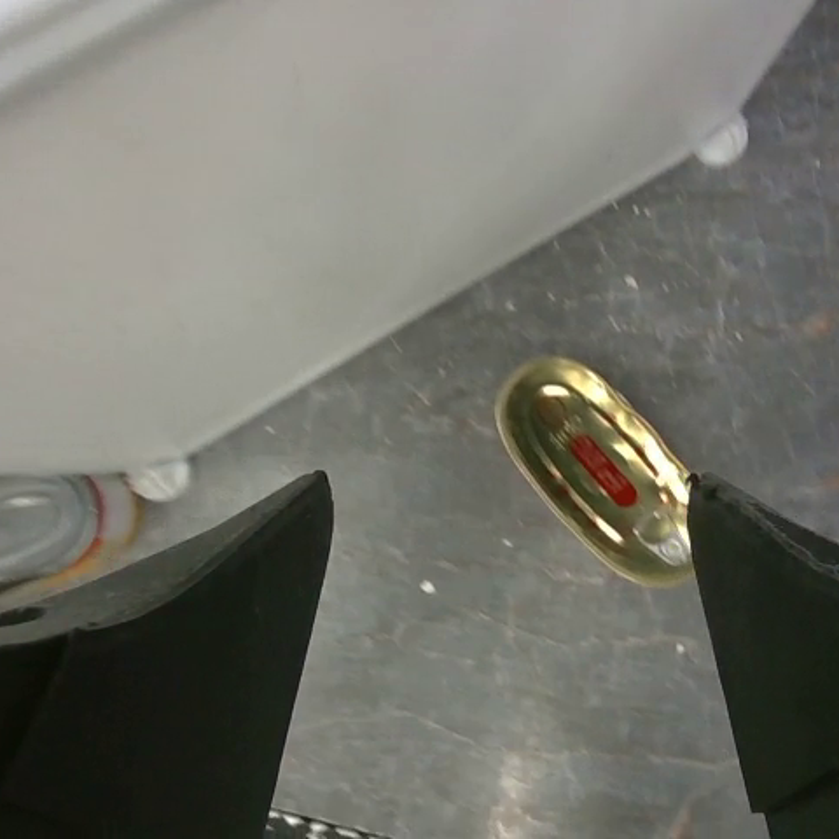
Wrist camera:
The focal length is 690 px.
1. Gripper needs to go left or right to reach the gold oval tin located at (598,464)?
Relative to my fingers, the gold oval tin located at (598,464) is on my right.
2. In the approach direction, what's the distance between the fingertips and the gold oval tin located at (598,464)?
In the pointing direction, the distance still to close between the jaws and the gold oval tin located at (598,464) is 141 millimetres.
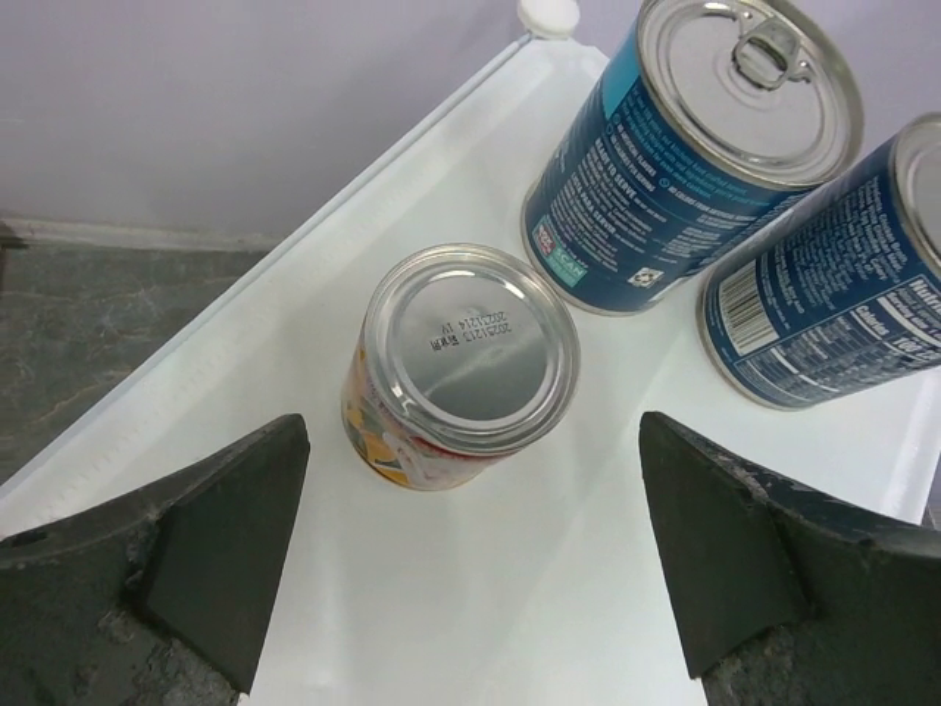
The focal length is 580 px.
3. Gripper needs to go left or right to reach the round can located at (724,111)?
Relative to my fingers, the round can located at (724,111) is on my right.
4. In the approach direction, what's the distance between the fingertips and the round can located at (724,111)?
In the pointing direction, the distance still to close between the jaws and the round can located at (724,111) is 91 millimetres.
